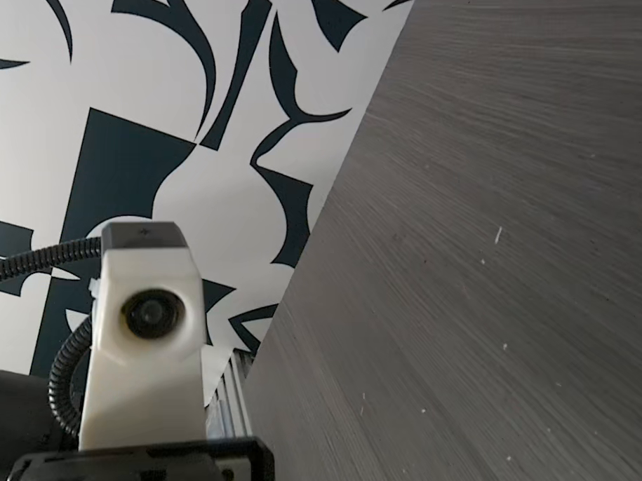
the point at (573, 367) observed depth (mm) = 283
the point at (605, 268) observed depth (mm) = 286
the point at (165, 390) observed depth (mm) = 158
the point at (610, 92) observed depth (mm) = 312
